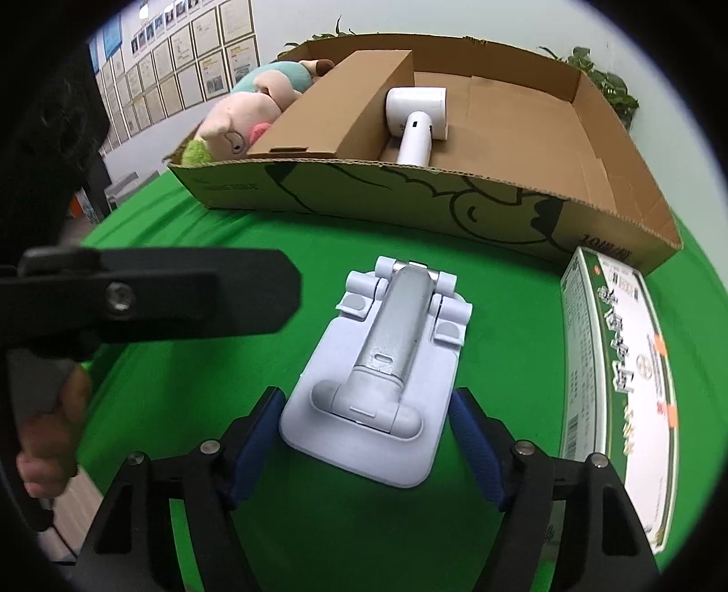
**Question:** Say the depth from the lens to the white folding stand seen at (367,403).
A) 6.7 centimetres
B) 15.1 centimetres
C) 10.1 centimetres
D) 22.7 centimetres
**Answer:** C) 10.1 centimetres

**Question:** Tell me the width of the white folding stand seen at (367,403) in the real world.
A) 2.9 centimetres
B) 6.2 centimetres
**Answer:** B) 6.2 centimetres

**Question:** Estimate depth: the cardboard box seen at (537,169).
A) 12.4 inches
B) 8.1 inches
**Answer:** B) 8.1 inches

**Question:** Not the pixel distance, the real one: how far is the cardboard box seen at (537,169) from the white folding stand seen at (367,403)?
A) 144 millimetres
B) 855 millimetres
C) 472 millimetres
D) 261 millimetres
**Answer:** D) 261 millimetres

